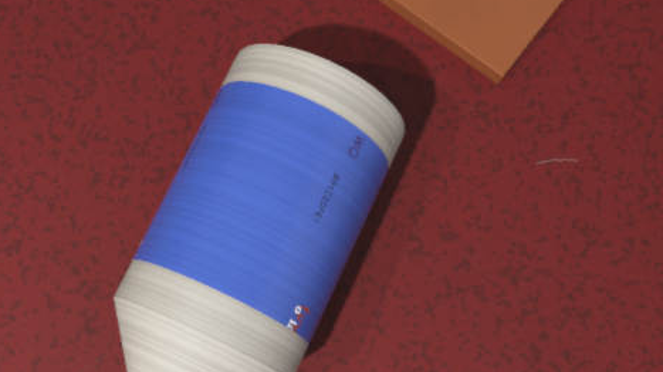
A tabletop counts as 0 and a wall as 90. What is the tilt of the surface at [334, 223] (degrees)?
48
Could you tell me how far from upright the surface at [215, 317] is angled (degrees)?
83
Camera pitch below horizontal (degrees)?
73
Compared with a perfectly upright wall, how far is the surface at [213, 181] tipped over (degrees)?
62
